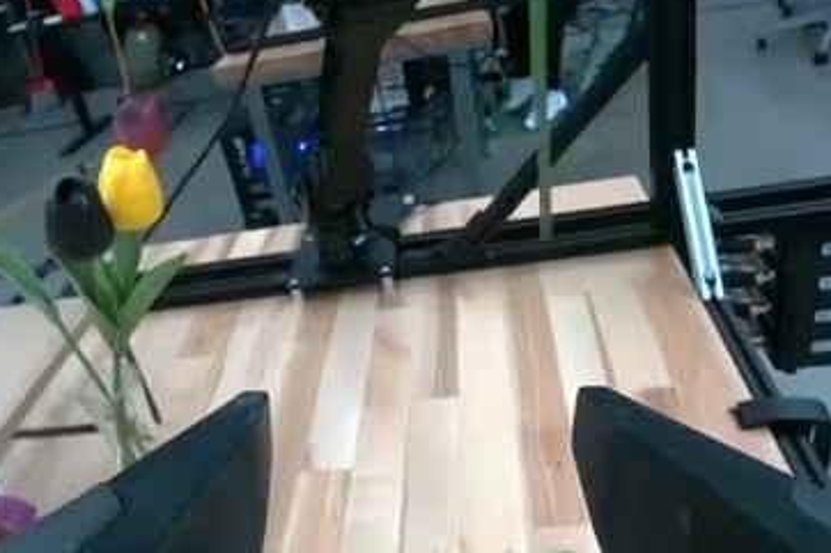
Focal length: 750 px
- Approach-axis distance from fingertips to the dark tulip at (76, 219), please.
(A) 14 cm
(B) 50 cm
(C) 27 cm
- C
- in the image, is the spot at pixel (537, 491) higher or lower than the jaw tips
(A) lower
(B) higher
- A
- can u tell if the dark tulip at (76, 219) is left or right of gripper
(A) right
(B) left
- B
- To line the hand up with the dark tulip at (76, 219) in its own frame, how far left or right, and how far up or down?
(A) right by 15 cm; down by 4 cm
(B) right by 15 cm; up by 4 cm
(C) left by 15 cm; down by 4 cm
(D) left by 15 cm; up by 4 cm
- C
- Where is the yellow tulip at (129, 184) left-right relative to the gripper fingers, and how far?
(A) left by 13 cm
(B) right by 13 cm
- A
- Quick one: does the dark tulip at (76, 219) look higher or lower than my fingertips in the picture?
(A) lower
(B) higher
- B
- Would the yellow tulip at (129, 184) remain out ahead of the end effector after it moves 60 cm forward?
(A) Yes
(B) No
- B
